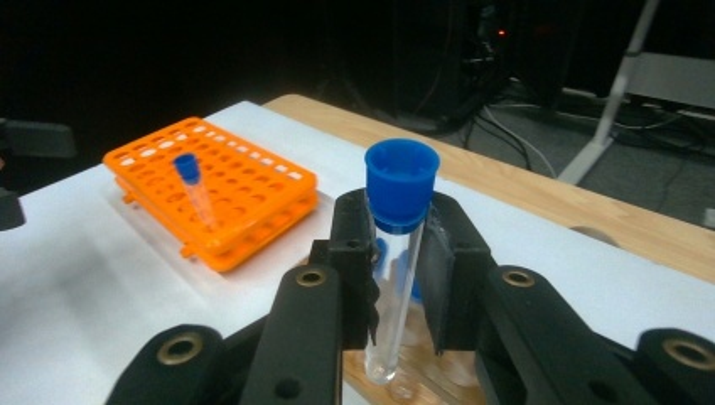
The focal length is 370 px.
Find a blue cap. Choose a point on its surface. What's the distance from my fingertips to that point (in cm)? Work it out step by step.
Where the fingertips would meet: at (385, 223), depth: about 11.2 cm
Blue cap: at (400, 159), depth: about 7.1 cm
Ahead = object depth - fingertip depth = 7.1 - 11.2 = -4.1 cm
Right of the fingertips: about 0.0 cm
Down from the fingertips: about -1.5 cm
Total distance = sqrt(ahead^2 + right^2 + down^2) = sqrt((-4.1)^2 + 0.0^2 + (-1.5)^2) = 4.4 cm
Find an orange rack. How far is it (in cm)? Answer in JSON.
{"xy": [258, 186], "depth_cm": 34.8}
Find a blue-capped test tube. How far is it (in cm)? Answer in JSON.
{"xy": [184, 162], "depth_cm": 26.1}
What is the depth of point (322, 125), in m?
0.582
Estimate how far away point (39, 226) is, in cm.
40.4
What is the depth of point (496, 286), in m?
0.067
